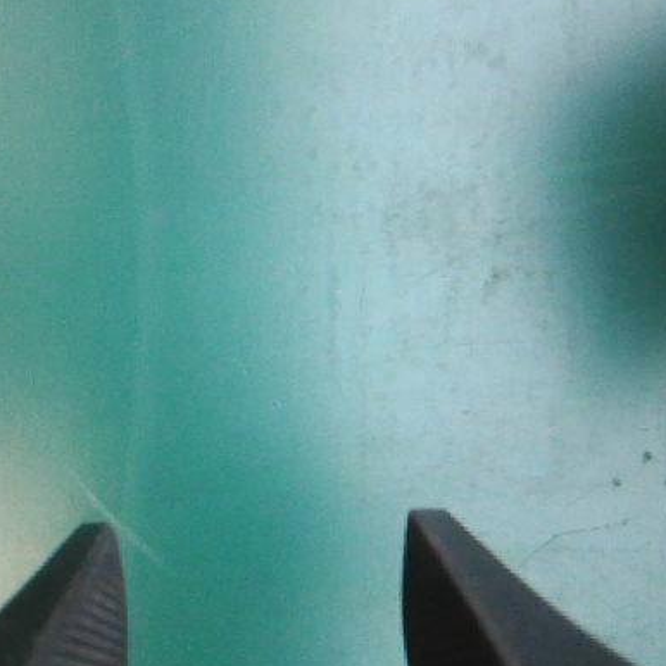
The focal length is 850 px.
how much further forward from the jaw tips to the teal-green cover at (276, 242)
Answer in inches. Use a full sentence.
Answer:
The teal-green cover at (276, 242) lies ahead of the gripper tips, along the gripper axis, by 7.9 inches.
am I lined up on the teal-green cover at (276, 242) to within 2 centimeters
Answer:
Yes
